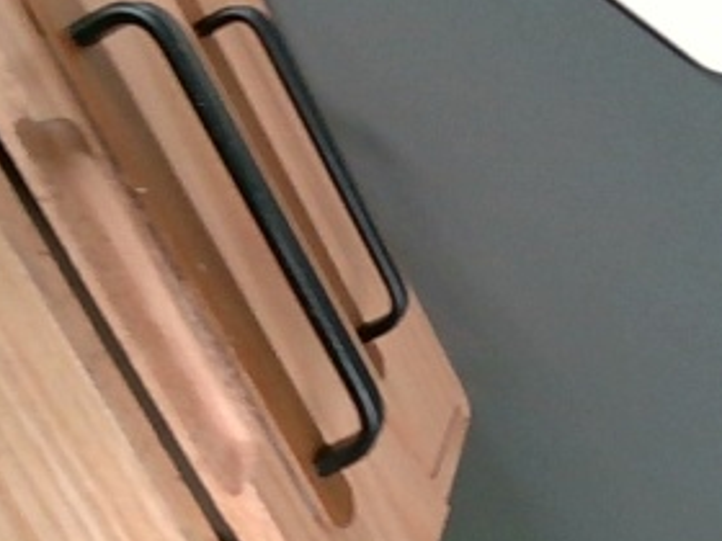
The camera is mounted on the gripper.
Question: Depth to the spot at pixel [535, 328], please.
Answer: From the viewpoint of this photo, the spot at pixel [535, 328] is 59.6 centimeters away.

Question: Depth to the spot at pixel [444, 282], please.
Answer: From the viewpoint of this photo, the spot at pixel [444, 282] is 60.1 centimeters away.

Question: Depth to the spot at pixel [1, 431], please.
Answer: From the viewpoint of this photo, the spot at pixel [1, 431] is 28.9 centimeters away.

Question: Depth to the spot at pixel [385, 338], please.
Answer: From the viewpoint of this photo, the spot at pixel [385, 338] is 51.7 centimeters away.

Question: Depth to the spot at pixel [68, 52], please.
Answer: From the viewpoint of this photo, the spot at pixel [68, 52] is 30.9 centimeters away.

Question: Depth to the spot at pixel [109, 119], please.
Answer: From the viewpoint of this photo, the spot at pixel [109, 119] is 31.6 centimeters away.

